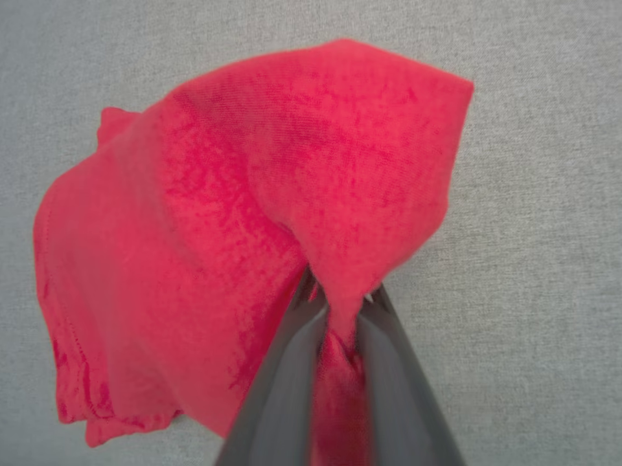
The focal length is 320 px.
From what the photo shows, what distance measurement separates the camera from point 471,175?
150 mm

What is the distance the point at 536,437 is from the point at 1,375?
311 mm

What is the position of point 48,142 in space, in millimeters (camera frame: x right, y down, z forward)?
(-176, -61, 217)

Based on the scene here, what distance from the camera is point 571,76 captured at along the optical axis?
146 millimetres

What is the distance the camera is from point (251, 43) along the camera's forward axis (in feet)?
0.63

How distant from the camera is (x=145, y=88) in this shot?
204mm

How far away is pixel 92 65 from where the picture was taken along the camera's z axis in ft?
0.72

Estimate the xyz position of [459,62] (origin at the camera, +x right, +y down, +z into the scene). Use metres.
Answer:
(0.078, -0.089, 0.160)

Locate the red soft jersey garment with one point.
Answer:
(224, 213)

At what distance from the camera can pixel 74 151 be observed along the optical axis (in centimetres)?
20.9

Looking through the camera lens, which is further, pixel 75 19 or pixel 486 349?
pixel 75 19

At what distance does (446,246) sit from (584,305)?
0.208 ft

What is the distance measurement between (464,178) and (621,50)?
10.3 cm

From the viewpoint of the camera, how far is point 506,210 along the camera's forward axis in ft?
0.47

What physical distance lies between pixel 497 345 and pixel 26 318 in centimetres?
27.3

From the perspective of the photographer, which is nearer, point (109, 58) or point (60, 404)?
point (60, 404)

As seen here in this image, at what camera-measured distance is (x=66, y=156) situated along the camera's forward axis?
0.689ft

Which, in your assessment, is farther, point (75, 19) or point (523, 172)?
point (75, 19)
